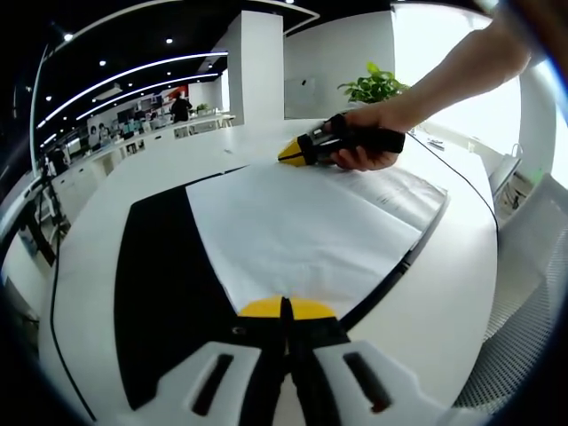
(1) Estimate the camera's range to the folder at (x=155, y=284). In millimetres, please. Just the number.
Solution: 127
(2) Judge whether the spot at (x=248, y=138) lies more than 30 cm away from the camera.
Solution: Yes.
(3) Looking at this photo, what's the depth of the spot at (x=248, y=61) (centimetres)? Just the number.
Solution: 201.7
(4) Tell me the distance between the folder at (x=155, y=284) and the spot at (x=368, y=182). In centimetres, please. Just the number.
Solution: 29.5
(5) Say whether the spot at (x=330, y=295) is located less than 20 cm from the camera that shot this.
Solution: Yes.
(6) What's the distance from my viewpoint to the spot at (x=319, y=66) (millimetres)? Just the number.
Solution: 2488
